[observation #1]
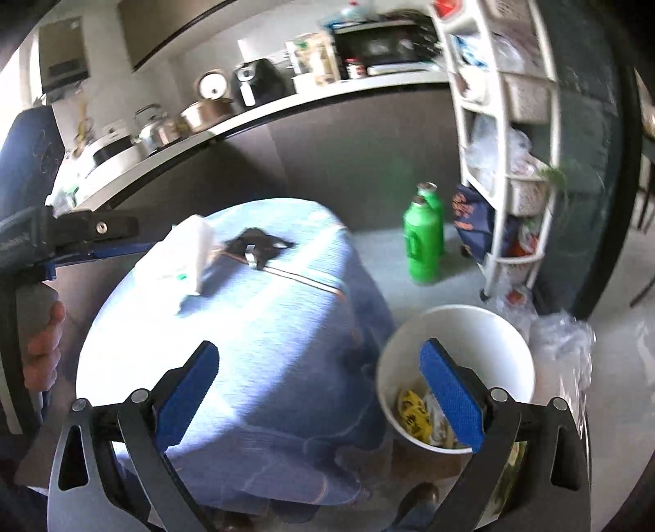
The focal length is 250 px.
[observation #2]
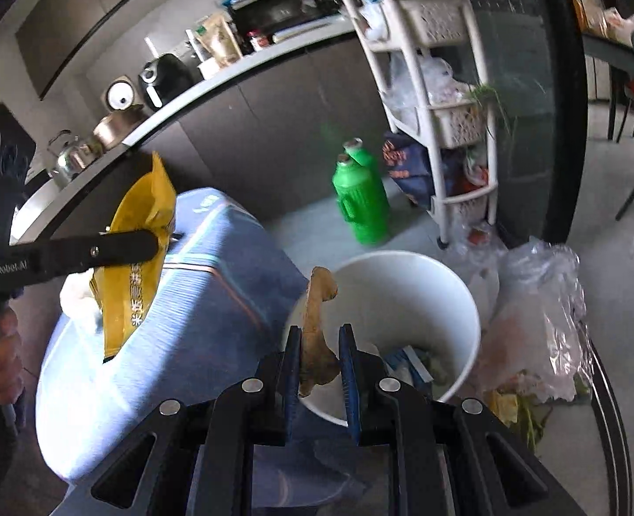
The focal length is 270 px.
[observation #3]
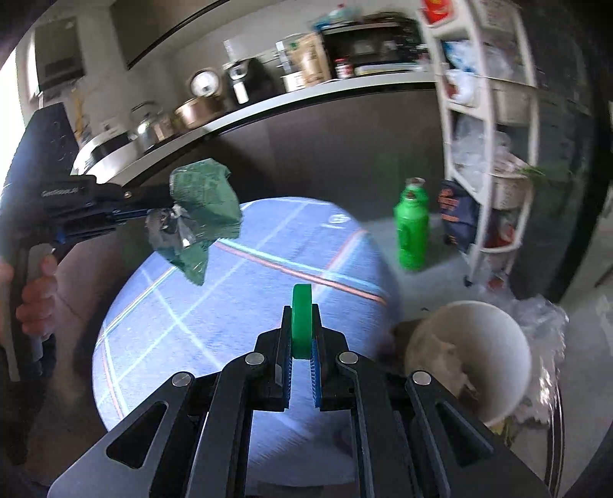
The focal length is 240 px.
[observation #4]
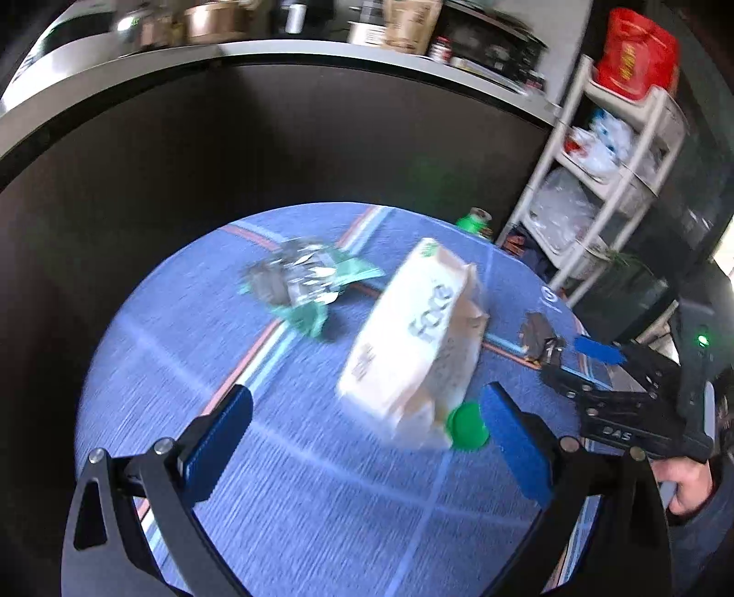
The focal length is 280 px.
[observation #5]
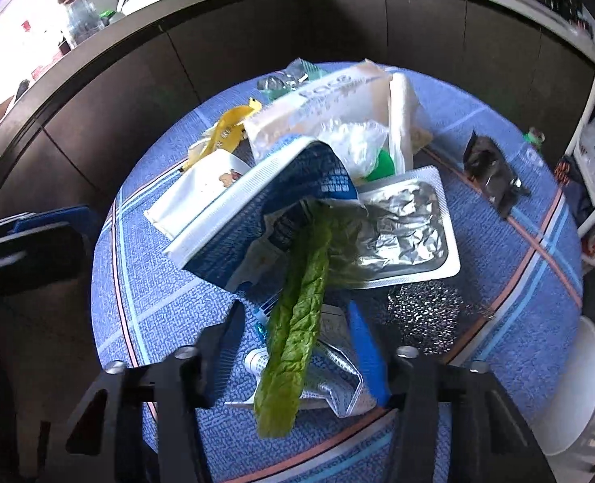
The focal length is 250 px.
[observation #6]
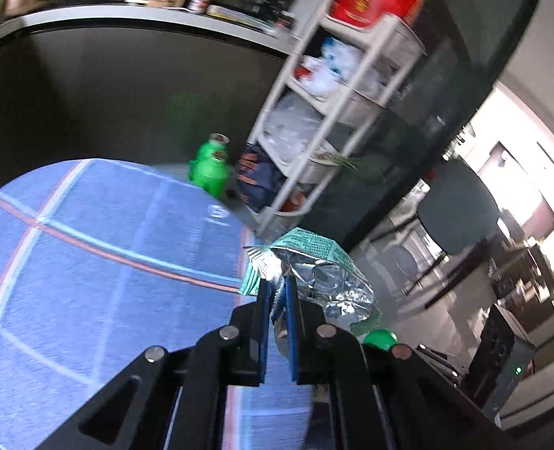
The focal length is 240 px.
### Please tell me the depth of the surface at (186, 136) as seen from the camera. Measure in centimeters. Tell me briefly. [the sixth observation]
I'd estimate 106 cm.

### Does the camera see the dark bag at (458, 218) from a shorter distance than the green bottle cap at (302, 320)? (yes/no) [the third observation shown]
No

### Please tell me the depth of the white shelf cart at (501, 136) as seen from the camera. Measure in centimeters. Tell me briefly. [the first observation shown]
The depth is 43 cm.

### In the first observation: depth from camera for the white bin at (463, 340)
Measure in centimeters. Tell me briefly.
32 cm from the camera.

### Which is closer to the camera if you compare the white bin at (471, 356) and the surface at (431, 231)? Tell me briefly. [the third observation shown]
Looks like the white bin at (471, 356).

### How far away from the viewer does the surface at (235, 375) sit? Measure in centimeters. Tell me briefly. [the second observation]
Its depth is about 24 cm.

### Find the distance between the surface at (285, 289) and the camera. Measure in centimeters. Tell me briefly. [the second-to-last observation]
13 cm, roughly.

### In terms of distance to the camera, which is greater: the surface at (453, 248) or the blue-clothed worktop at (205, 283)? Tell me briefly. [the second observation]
The surface at (453, 248) is more distant.

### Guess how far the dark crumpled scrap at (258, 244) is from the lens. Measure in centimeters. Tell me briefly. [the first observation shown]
Its depth is about 34 cm.

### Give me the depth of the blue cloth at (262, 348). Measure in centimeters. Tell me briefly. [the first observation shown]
About 22 cm from the camera.

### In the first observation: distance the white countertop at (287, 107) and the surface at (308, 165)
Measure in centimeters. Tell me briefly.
It comes to 30 cm.

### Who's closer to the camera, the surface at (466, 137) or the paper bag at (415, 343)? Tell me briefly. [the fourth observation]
It's the paper bag at (415, 343).

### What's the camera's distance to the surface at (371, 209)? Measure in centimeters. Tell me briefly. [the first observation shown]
About 119 cm from the camera.

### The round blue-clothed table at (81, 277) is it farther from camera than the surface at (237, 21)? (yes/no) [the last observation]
No

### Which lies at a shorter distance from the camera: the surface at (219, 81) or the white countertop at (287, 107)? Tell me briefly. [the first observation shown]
That's the white countertop at (287, 107).

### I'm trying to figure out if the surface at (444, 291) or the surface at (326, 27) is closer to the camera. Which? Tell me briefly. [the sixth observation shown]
Going with the surface at (326, 27).

